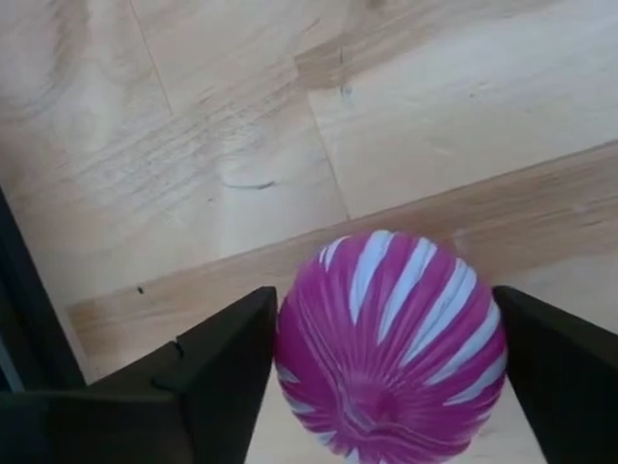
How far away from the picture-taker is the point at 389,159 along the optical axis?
4.30 inches

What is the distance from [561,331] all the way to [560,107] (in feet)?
0.173

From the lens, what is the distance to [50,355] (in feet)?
0.528

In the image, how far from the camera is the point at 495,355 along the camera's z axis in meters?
0.081

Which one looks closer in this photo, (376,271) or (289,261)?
(376,271)

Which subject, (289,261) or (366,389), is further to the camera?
(289,261)

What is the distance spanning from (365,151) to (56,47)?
10.7cm

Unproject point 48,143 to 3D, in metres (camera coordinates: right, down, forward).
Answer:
(-0.088, -0.030, 0.150)

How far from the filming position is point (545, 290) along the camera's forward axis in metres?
0.101

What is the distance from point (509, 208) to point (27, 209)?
163 millimetres

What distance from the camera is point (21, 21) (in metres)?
0.143

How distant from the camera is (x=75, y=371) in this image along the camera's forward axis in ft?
0.539

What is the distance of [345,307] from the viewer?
0.082 metres

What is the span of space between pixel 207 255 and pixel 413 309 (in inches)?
3.07

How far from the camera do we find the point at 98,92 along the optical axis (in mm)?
139

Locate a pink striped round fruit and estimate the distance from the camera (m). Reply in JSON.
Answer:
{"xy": [388, 347], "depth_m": 0.079}

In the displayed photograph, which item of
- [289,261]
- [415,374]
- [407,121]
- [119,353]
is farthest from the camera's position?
[119,353]

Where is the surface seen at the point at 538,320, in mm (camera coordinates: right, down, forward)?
(46, 18, 79)
